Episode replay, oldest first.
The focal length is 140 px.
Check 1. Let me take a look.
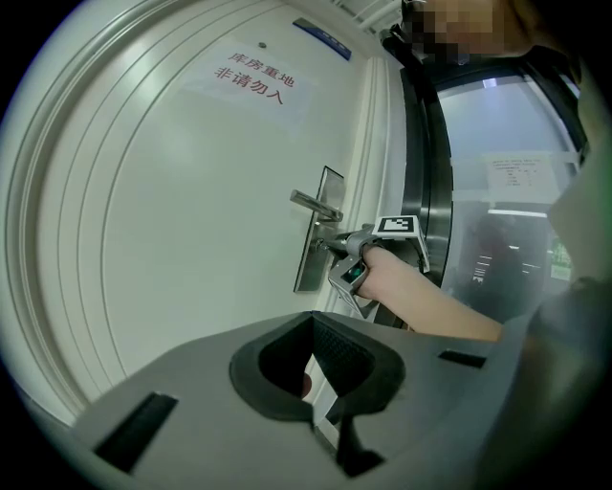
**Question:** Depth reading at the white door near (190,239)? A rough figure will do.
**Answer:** 23 centimetres

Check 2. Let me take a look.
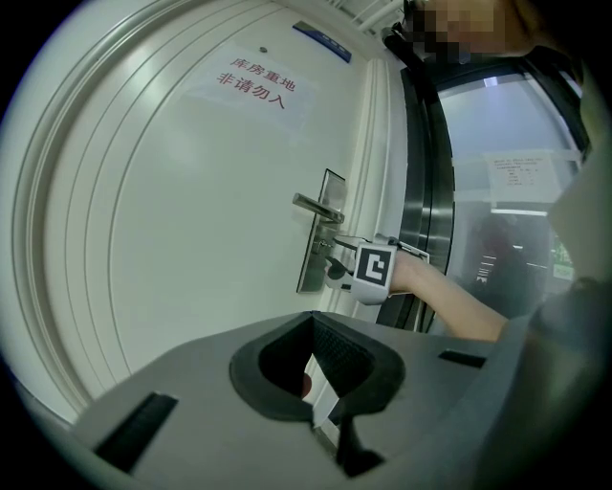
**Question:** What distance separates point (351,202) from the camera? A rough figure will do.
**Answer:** 40 centimetres

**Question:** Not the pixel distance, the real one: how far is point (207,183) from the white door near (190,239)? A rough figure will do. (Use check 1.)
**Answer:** 11 centimetres

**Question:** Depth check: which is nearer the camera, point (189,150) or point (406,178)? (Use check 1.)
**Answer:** point (189,150)

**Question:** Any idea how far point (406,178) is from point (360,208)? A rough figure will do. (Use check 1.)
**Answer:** 40 centimetres

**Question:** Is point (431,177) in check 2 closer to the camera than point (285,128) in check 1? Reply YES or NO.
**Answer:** NO

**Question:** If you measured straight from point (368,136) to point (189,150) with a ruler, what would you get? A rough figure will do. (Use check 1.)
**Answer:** 51 centimetres

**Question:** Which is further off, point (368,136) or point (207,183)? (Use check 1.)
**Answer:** point (368,136)

